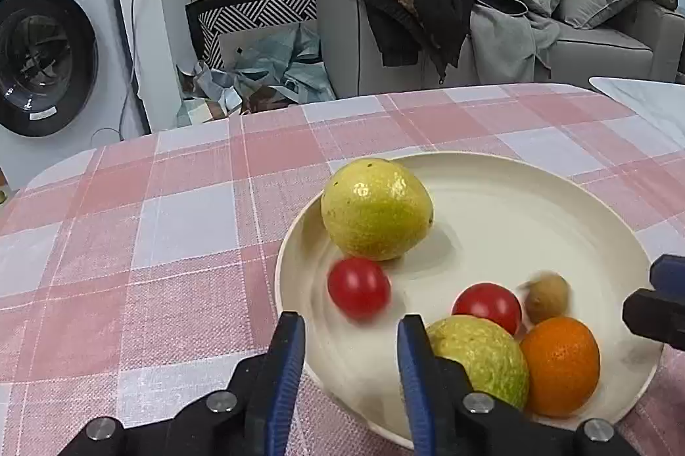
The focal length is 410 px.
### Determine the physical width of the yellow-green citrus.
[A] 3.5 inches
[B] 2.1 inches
[B] 2.1 inches

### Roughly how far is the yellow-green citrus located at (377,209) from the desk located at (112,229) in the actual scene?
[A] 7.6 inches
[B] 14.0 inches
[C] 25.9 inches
[A] 7.6 inches

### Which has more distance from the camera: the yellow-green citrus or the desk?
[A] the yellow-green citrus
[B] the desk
[B] the desk

